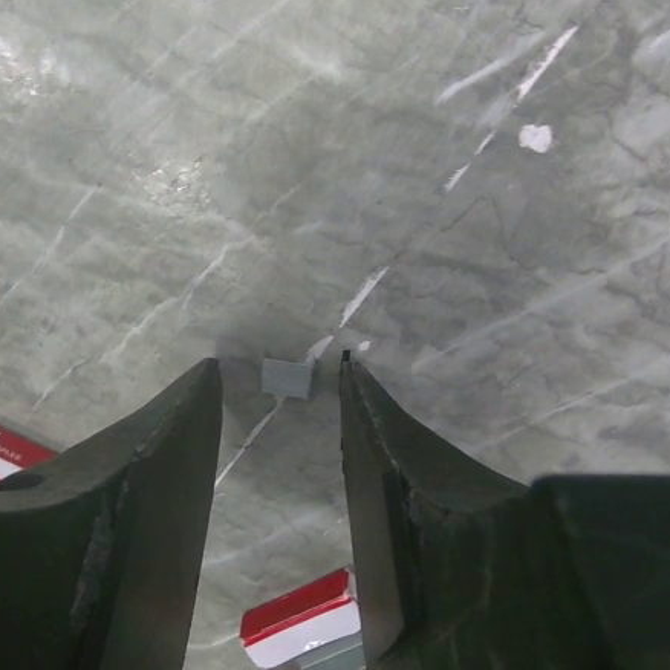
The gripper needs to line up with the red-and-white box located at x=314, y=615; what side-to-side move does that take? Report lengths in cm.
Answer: right 1.0
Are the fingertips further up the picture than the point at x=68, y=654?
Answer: yes
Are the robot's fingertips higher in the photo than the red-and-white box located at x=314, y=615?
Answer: yes
